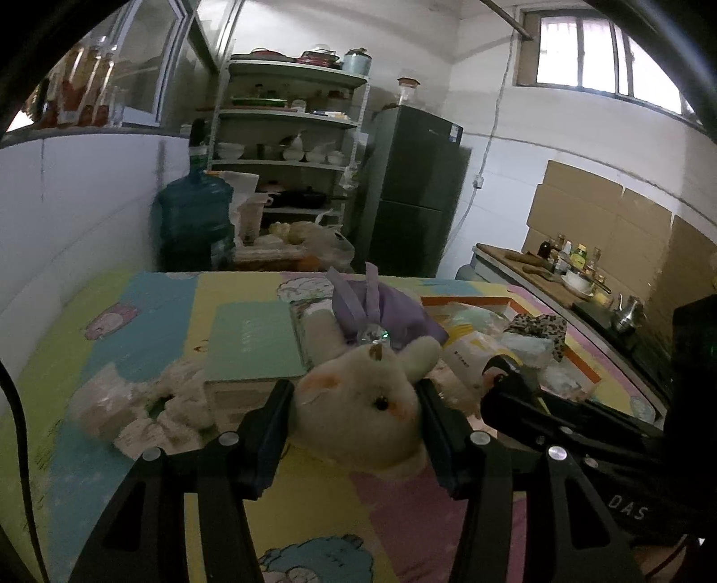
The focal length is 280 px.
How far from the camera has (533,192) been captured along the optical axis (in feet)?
4.513

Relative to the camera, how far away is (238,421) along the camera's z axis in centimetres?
16.3

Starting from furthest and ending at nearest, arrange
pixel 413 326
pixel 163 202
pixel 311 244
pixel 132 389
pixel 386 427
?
pixel 311 244, pixel 163 202, pixel 132 389, pixel 413 326, pixel 386 427

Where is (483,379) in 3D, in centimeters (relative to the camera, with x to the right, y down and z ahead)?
(7.0, 3.6, 13.6)

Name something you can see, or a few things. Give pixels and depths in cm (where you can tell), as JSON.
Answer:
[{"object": "water jug", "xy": [197, 224]}, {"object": "green flat pack", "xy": [251, 341], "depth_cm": 17.7}, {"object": "cream plush rabbit", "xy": [359, 415], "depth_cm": 9.0}]

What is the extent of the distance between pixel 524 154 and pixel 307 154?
1.487 m

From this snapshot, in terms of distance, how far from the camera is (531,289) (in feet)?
3.101

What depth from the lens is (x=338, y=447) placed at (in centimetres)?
8.9

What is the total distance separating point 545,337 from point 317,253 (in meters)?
0.883

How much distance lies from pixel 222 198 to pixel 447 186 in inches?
66.01

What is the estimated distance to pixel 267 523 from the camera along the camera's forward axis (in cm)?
12.9

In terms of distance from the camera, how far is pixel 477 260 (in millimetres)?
1270

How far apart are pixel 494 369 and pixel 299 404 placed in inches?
4.09

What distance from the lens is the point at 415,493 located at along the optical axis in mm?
165

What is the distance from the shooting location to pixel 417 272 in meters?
2.248

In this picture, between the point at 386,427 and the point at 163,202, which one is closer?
the point at 386,427

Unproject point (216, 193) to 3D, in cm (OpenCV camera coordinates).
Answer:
(-45.2, -38.7, 75.0)

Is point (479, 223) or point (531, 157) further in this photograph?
point (479, 223)
